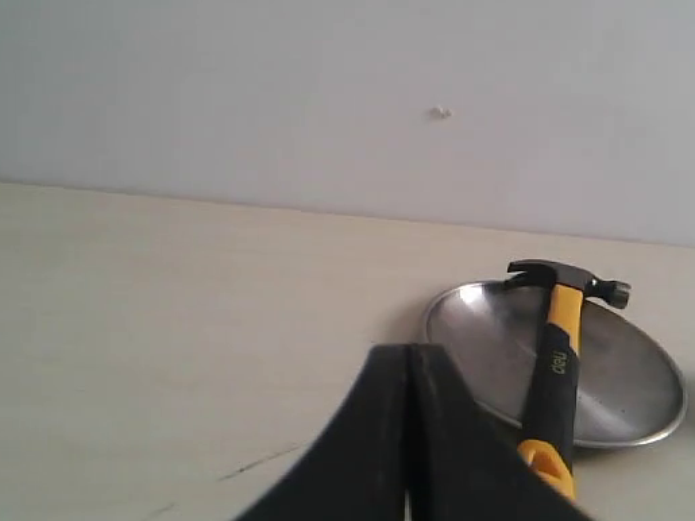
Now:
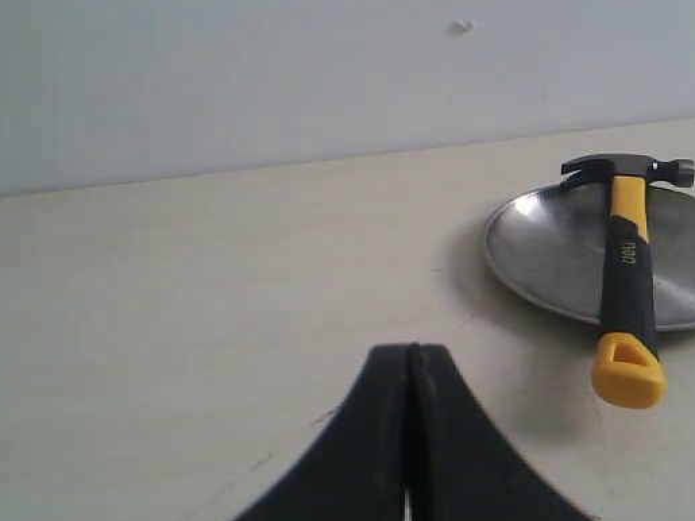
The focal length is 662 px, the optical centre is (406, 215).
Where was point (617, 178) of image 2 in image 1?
[558, 287]
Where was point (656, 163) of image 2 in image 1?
[595, 280]
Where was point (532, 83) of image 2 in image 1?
[494, 178]
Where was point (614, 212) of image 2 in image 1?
[551, 319]
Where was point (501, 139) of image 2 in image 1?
[455, 225]
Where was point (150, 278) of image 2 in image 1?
[80, 295]
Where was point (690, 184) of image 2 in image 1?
[623, 306]
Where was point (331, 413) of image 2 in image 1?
[241, 471]
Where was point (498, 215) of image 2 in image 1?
[441, 299]
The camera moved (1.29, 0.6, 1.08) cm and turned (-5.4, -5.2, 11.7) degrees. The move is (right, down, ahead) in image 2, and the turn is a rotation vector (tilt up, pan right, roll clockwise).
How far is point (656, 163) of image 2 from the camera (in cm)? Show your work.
Same point in image 1: (595, 280)
Lens distortion: small
Corrected for the turn = (595, 280) rotated by (5.4, 5.2, -11.7) degrees = (664, 172)
Shift in y = 172 − 163 = 9 px, too small to triangulate
Estimated depth ≈ 54.1 cm
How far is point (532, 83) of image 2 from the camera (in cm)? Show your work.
Same point in image 1: (494, 178)
Lens distortion: small
Corrected for the turn = (494, 178) rotated by (5.4, 5.2, -11.7) degrees = (541, 90)
Shift in x = 541 − 532 = 9 px, too small to triangulate
Estimated depth ≈ 69.5 cm
